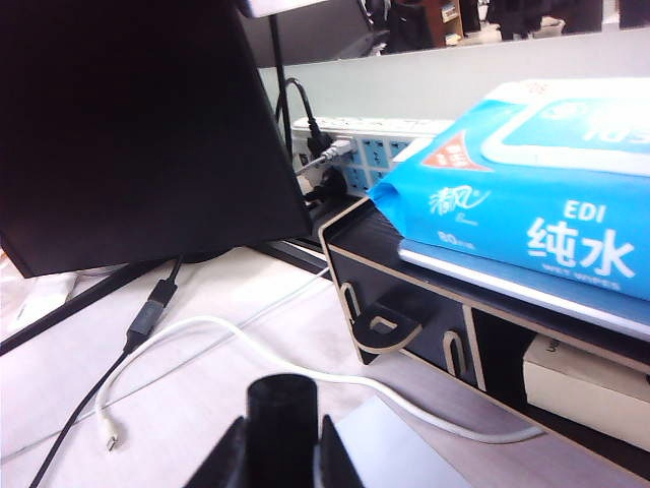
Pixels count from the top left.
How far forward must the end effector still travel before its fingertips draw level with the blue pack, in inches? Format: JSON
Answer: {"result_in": 4.3}
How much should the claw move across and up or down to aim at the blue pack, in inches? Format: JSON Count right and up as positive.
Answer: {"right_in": 3.5, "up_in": 0.2}
